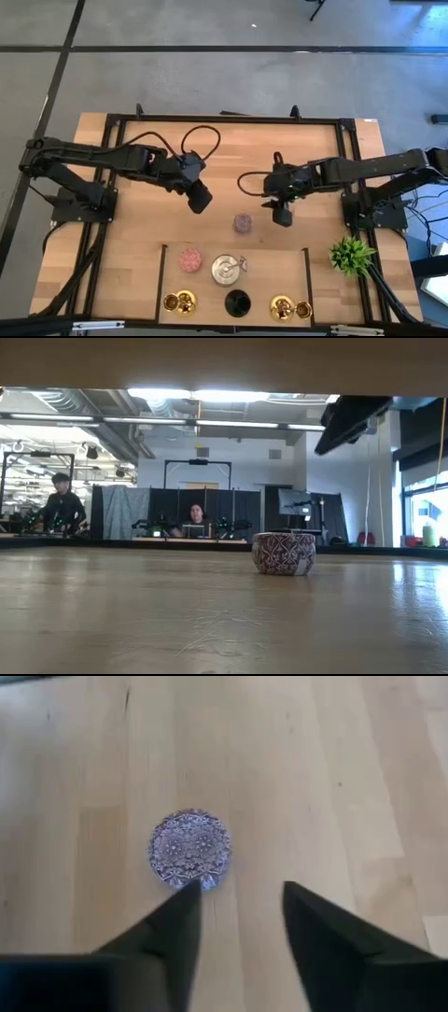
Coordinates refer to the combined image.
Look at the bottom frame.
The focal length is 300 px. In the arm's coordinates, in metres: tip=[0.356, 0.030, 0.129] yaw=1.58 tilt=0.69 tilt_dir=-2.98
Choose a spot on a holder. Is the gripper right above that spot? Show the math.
Holder: at (190, 849)
Where the gripper would land: (252, 921)
Gap right in the image ≈ -0.044 m
Gap up in the image ≈ 0.051 m
Image right, in the arm's axes = (cos(yaw), sin(yaw)) = (cos(1.58), sin(1.58)) = (-0.009, 1.000)
Image up, in the arm's axes = (-sin(yaw), cos(yaw)) = (-1.000, -0.009)
Move = gap right × image right + gap up × image up = -0.044 × (-0.009, 1.000) + 0.051 × (-1.000, -0.009) = (-0.051, -0.044) m
New position = tip + move = (0.356, 0.030) + (-0.051, -0.044) = (0.305, -0.014) m
Distance to move = √((-0.051)² + (-0.044)²) = 0.067 m
Lined up (within 0.02 m)? 0.067 ≥ 0.02, so no
